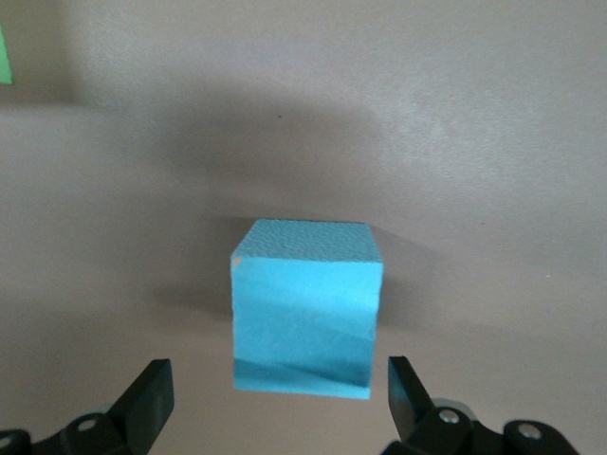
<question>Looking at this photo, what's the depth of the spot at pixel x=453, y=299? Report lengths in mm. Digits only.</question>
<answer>196</answer>
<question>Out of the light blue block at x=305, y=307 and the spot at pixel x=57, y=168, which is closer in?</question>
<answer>light blue block at x=305, y=307</answer>
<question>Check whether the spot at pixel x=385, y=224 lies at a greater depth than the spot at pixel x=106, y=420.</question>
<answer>Yes.</answer>
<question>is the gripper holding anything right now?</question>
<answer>no, its fingers are open and not holding anything.</answer>
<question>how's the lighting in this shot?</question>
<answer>a bit dim, with soft shadows</answer>
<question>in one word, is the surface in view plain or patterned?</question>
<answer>plain</answer>
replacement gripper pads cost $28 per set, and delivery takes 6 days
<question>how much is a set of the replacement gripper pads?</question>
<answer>a set costs $28.</answer>
